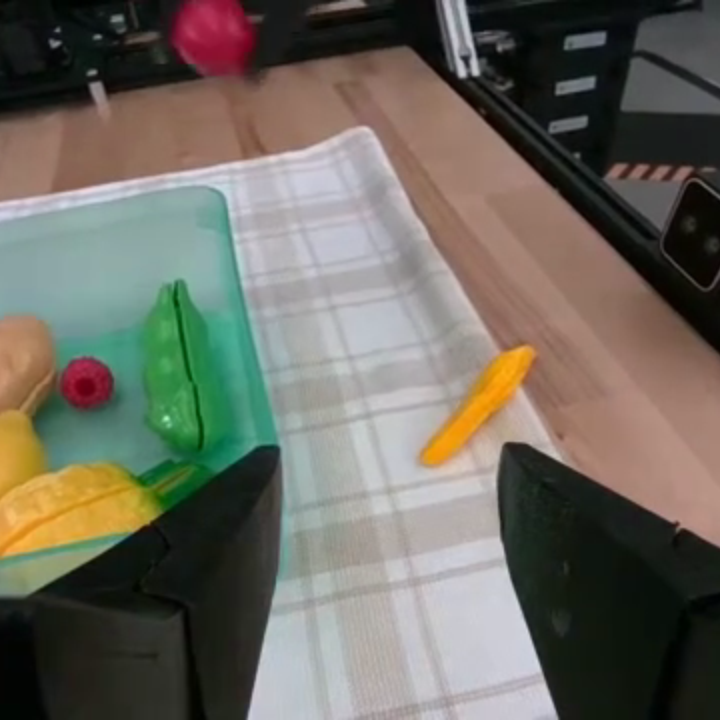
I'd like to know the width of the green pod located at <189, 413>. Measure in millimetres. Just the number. 27
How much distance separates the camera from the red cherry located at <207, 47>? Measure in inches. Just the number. 8.4
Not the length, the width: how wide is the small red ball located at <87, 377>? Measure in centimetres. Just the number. 2.2
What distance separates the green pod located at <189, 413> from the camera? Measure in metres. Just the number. 0.249
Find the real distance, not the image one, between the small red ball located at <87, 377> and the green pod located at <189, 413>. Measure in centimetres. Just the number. 6.3
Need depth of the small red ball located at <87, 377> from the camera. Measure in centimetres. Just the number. 28.2
